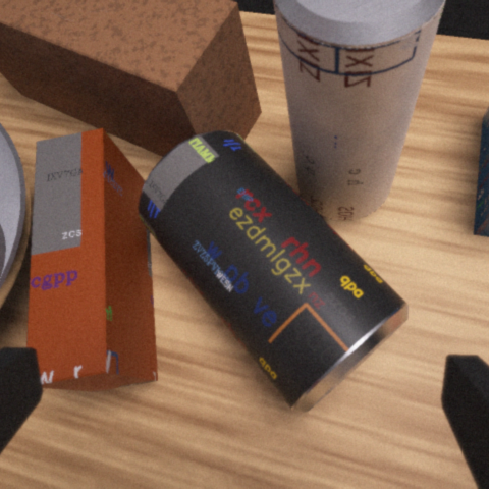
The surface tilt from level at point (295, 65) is 90 degrees.
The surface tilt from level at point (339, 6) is 0 degrees.
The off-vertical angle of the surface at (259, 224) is 82 degrees.
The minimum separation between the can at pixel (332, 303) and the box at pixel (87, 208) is 0.9 centimetres.
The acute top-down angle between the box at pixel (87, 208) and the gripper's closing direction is 80 degrees.
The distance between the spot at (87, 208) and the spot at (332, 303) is 11.7 centimetres.
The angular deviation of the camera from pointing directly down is 23 degrees.
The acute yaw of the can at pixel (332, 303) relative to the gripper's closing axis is 49 degrees.
